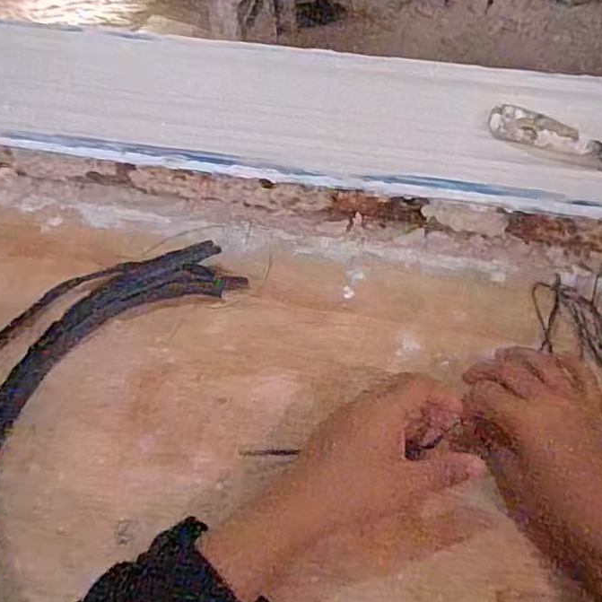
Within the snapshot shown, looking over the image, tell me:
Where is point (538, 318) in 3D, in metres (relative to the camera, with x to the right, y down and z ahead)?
(0.199, 0.010, 0.493)

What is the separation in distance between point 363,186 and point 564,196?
16.9 cm

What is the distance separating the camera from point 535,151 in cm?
51.1

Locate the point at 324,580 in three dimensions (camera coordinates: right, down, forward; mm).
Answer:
(18, 169, 399)

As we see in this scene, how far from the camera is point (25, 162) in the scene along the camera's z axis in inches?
23.91

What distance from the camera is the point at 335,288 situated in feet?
1.736

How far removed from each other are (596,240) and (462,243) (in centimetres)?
11.8

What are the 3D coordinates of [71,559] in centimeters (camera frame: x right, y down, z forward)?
(-14.2, 15.8, 41.6)

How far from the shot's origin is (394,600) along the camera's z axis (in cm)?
39.3

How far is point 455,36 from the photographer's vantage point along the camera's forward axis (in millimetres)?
2236

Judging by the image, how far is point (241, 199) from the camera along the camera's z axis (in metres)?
0.574

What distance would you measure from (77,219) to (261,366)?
0.242m

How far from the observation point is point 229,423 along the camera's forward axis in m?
0.468

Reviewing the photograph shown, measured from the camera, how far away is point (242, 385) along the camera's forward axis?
48.6cm

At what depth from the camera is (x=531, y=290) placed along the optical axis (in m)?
0.510
